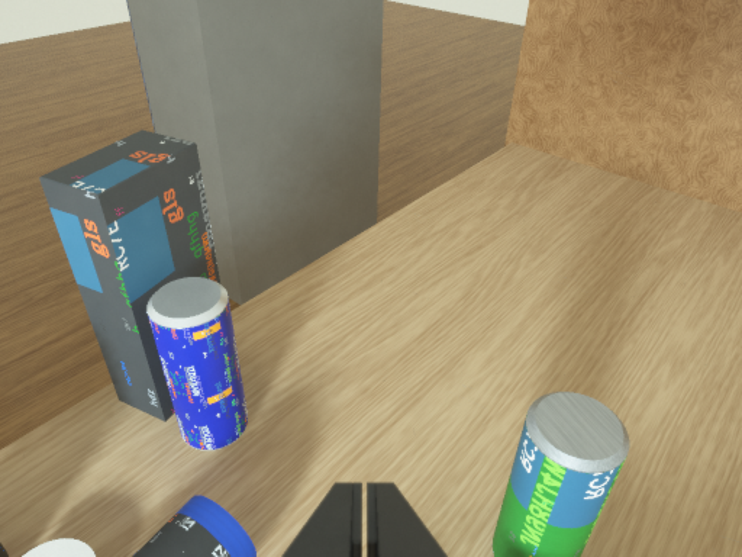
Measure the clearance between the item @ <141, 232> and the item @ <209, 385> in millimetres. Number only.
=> 12
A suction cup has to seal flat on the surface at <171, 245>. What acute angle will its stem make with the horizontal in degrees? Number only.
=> 0
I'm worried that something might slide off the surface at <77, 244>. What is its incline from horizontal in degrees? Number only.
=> 90
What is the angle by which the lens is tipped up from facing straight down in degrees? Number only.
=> 54
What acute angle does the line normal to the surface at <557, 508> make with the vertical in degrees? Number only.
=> 90
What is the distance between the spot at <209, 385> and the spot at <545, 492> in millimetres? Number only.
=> 231
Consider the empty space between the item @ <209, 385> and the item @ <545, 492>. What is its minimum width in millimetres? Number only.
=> 203
